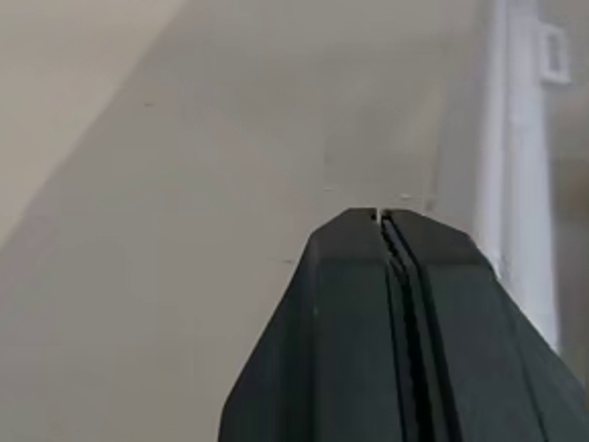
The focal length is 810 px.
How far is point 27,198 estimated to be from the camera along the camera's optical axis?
0.355 metres

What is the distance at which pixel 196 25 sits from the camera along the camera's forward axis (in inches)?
19.71

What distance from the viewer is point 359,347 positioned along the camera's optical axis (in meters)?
0.067

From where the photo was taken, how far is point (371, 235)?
0.269ft

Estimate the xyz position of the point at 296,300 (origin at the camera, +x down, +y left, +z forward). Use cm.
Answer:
(0.7, 0.0, 7.4)

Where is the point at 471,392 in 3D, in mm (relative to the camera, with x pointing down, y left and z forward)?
(14, -14, 64)

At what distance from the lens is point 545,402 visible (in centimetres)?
6.4

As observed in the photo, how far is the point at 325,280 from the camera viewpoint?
0.241ft

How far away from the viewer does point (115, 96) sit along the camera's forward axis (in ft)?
1.408

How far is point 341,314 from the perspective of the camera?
0.229 feet

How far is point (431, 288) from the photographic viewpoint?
7.2cm
